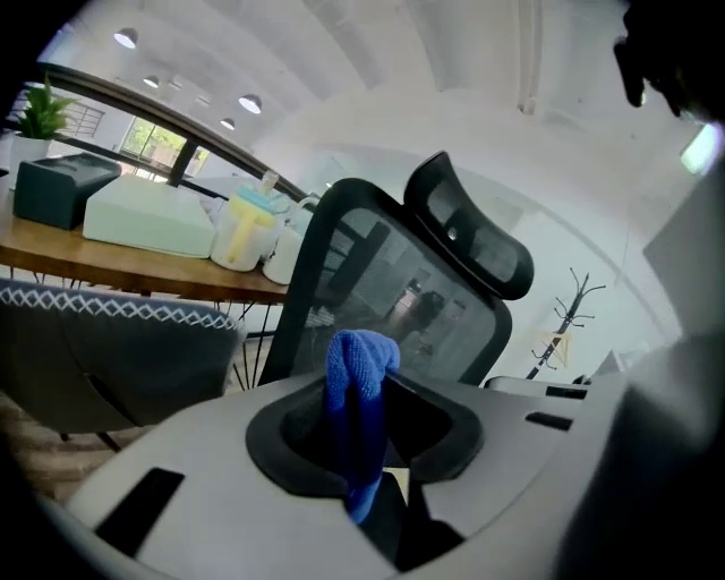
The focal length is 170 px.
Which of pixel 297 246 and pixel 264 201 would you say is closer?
pixel 264 201

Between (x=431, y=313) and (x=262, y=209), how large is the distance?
38.4 centimetres

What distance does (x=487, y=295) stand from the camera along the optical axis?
13.25 inches

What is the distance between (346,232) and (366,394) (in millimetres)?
205

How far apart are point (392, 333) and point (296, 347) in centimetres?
15.8

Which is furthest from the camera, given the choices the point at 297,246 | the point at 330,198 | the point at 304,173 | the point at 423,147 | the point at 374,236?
the point at 304,173

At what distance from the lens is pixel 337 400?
7.8 cm

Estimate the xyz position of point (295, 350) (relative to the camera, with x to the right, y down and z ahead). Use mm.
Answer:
(-94, 92, 229)

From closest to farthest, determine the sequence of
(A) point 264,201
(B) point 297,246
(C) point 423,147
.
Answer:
(A) point 264,201 → (B) point 297,246 → (C) point 423,147

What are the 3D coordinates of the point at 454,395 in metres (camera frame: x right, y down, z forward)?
(0.040, 0.047, 0.061)

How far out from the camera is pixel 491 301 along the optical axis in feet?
1.126

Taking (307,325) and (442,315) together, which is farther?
(442,315)

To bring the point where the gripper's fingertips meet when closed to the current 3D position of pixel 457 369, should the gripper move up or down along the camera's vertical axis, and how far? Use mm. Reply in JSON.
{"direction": "down", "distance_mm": 144}

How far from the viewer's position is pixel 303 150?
2.926 meters

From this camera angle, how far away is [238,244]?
0.878 feet

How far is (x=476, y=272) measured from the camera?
30.6 cm

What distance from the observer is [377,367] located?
8.8 cm

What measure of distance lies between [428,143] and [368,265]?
7.076ft

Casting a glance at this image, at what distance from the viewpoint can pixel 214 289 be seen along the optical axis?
0.784 feet

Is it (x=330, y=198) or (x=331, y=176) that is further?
(x=331, y=176)

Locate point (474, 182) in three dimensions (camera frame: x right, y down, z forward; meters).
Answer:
(1.153, -1.057, 1.398)

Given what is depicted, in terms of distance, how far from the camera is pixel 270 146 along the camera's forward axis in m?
3.517

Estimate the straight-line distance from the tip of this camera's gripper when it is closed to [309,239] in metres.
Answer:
0.174

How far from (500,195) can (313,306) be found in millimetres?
1990

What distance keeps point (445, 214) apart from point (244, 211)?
0.369 m

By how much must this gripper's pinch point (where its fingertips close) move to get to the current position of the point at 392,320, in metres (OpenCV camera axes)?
(0.046, 0.003, 0.172)

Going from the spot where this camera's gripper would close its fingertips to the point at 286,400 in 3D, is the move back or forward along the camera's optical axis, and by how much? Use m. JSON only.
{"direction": "back", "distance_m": 0.047}
